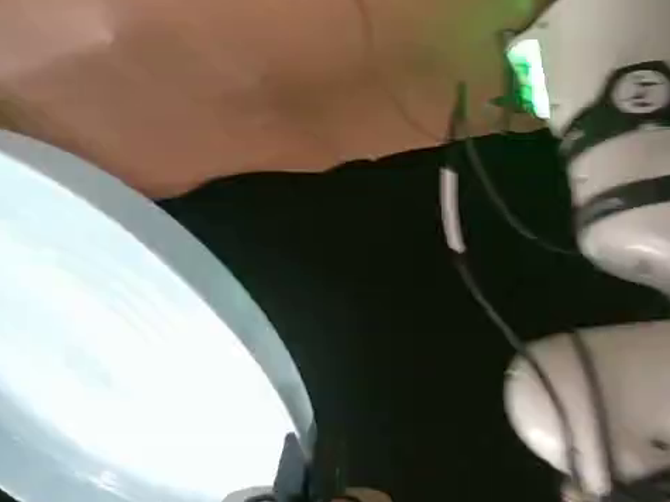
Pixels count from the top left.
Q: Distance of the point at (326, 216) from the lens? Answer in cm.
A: 74.7cm
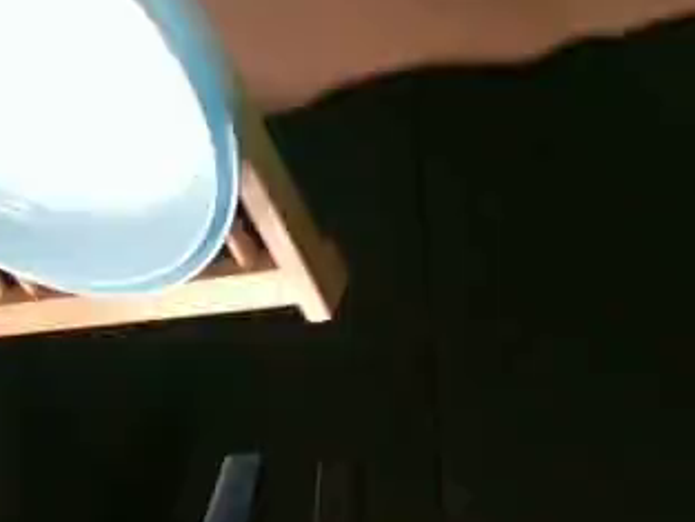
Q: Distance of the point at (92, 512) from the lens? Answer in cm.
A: 80.1cm
